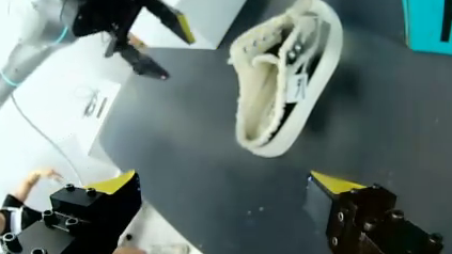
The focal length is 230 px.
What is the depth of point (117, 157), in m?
0.565
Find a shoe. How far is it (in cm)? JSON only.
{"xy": [284, 60], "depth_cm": 24.9}
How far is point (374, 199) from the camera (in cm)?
6.7
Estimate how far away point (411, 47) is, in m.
0.230
